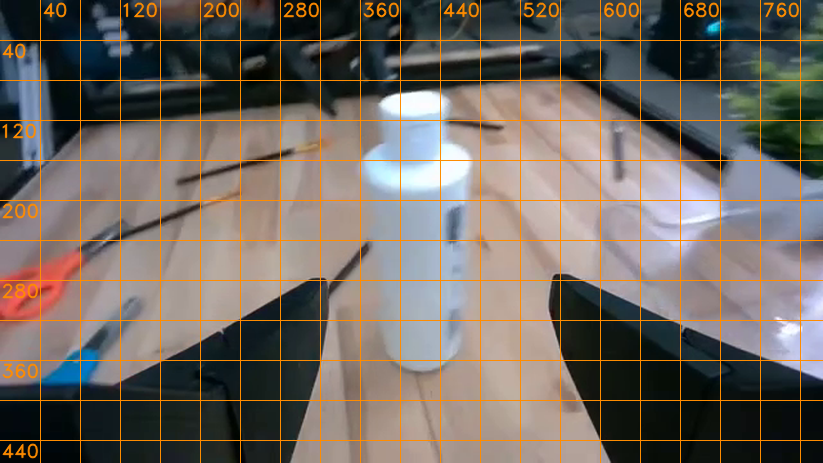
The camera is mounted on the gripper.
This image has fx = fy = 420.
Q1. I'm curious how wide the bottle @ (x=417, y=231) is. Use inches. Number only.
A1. 2

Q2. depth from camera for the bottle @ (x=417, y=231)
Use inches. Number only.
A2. 7

